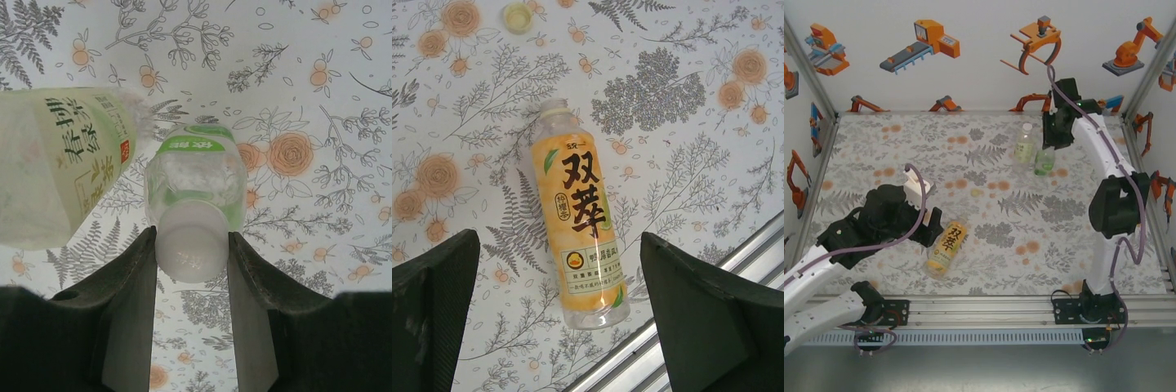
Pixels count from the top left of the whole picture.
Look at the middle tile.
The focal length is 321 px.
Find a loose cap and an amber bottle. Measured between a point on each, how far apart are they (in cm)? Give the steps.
Loose cap: at (516, 15), depth ≈ 34.6 cm
Amber bottle: at (579, 237), depth ≈ 27.5 cm
Offset across the image ≈ 24.1 cm
Depth offset = 34.6 - 27.5 = 7.1 cm
Total distance = √(offset across the image² + depth offset²) = √(24.1² + 7.1²) = 25.1 cm
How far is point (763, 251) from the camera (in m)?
0.349
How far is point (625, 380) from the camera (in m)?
0.332
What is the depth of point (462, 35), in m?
0.341
